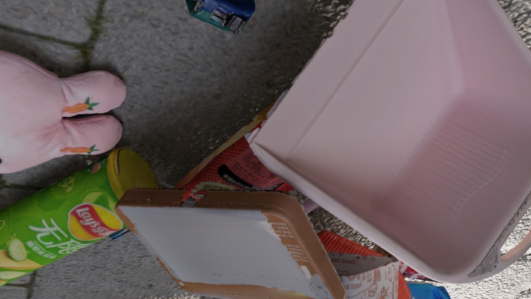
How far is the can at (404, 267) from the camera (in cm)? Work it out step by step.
Edges: (373, 244), (434, 282)
Real size ≈ 10.0 cm
Size in pixels = √((434 - 373)² + (282 - 244)²) = 72 px
Focal length ≈ 550 px
Depth = focal length × real size / size in pixels = 550 × 10.0 / 72 = 76.4 cm
